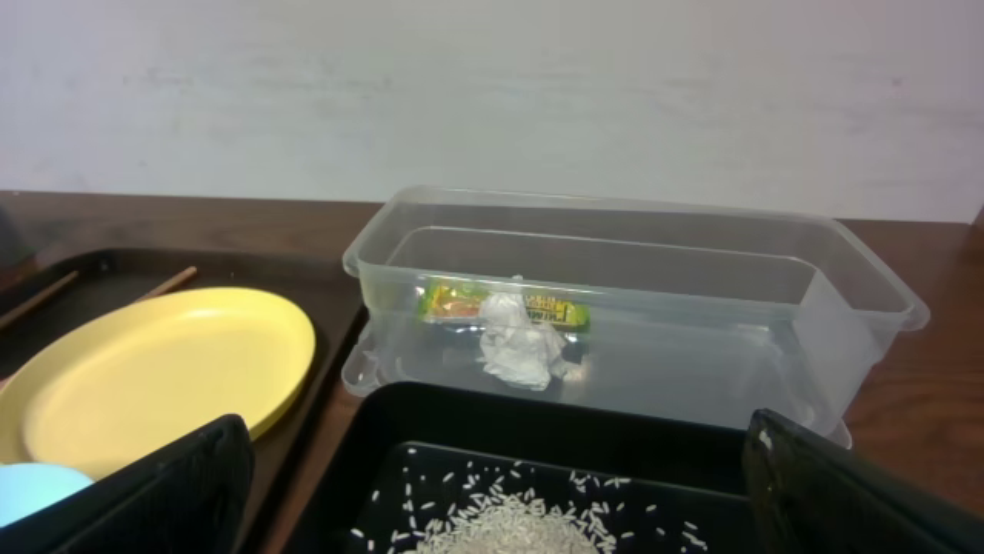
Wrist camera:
Under 0.43 m from my fingertips to the black tray at (x=463, y=428)? Reply YES or NO.
Answer:
YES.
